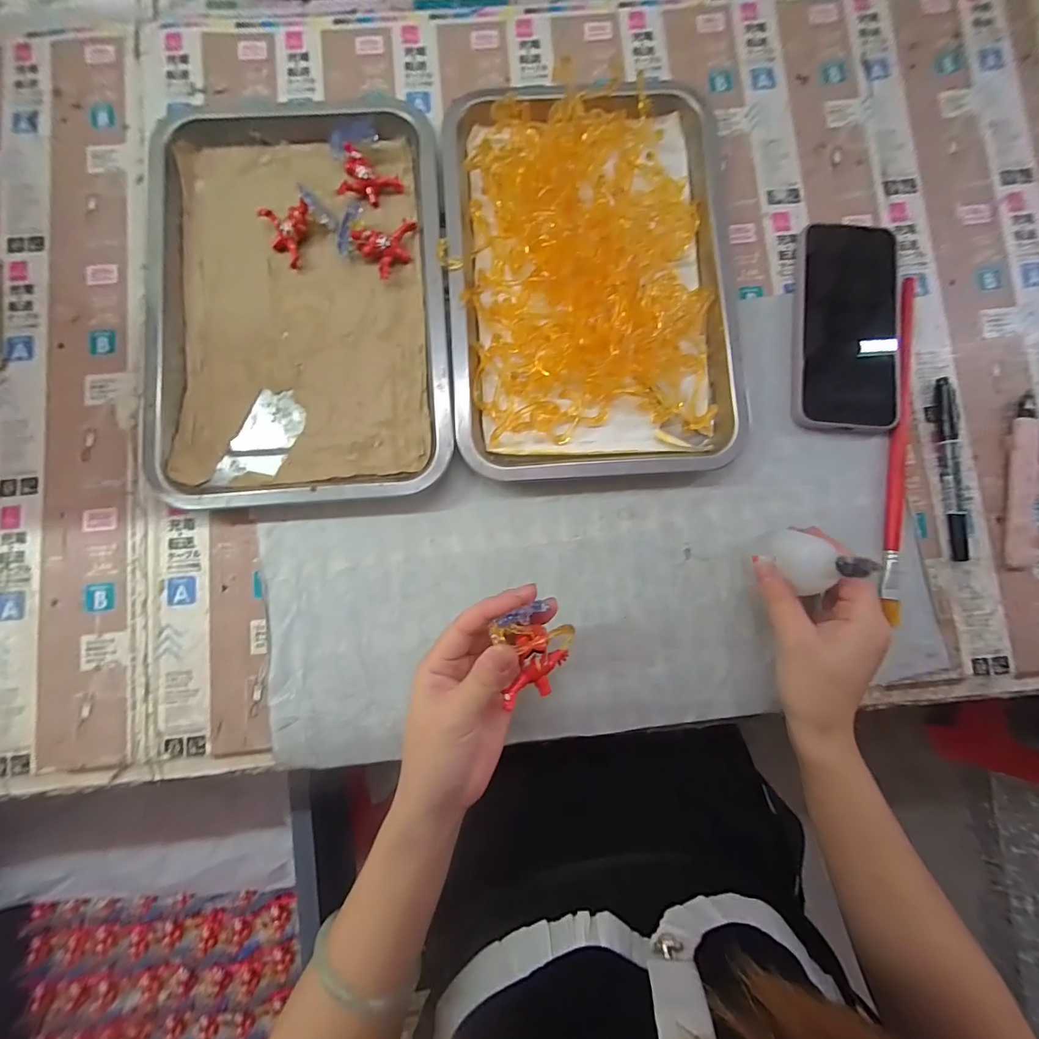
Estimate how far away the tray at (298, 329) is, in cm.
33.7
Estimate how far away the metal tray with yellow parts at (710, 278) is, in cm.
33.5
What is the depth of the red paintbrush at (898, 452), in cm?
33.7
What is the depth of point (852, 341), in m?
0.337
